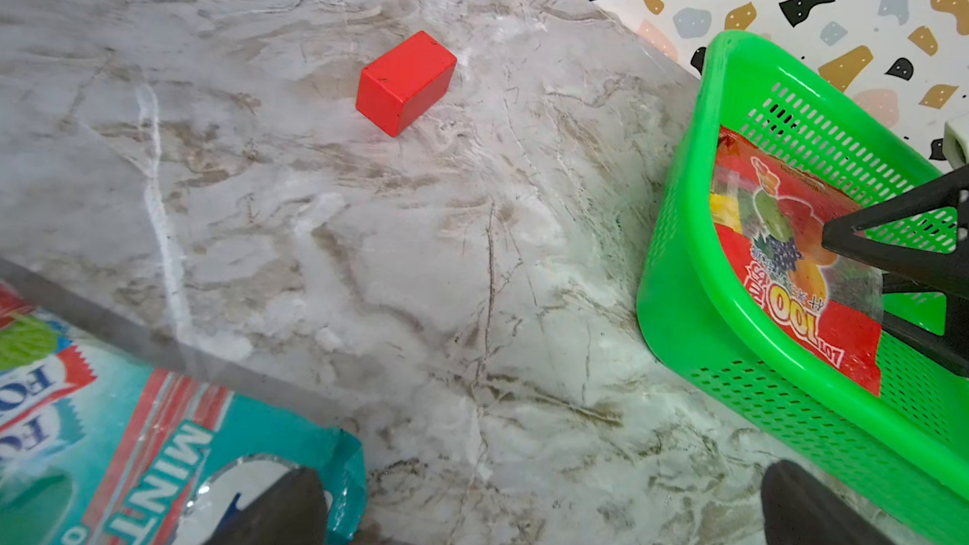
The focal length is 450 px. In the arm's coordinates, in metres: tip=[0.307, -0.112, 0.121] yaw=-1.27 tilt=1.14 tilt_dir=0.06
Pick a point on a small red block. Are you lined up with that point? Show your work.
Small red block: pixel (408, 78)
Spot straight below the gripper: (412, 528)
Gap right in the image ≈ -0.041 m
Gap up in the image ≈ 0.198 m
Image right, in the arm's axes = (cos(yaw), sin(yaw)) = (cos(-1.27), sin(-1.27)) = (0.296, -0.955)
Image up, in the arm's axes = (-sin(yaw), cos(yaw)) = (0.955, 0.296)
Move = gap right * image right + gap up * image up = -0.041 * (0.296, -0.955) + 0.198 * (0.955, 0.296) = (0.177, 0.098) m
Target = tip + move = (0.307, -0.112) + (0.177, 0.098) = (0.484, -0.014) m
Distance to move = sqrt(0.177^2 + 0.098^2) = 0.202 m
Lined up (within 0.02 m)? 0.202 >= 0.02, so no
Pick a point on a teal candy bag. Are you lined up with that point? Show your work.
Teal candy bag: pixel (81, 462)
Spot straight below the gripper: (412, 528)
Gap right in the image ≈ -0.101 m
Gap up in the image ≈ 0.011 m
Image right, in the arm's axes = (cos(yaw), sin(yaw)) = (cos(-1.27), sin(-1.27)) = (0.296, -0.955)
Image up, in the arm's axes = (-sin(yaw), cos(yaw)) = (0.955, 0.296)
Move = gap right * image right + gap up * image up = -0.101 * (0.296, -0.955) + 0.011 * (0.955, 0.296) = (-0.019, 0.100) m
Target = tip + move = (0.307, -0.112) + (-0.019, 0.100) = (0.288, -0.012) m
Distance to move = sqrt((-0.019)^2 + 0.100^2) = 0.102 m
Lined up (within 0.02 m)? 0.102 >= 0.02, so no
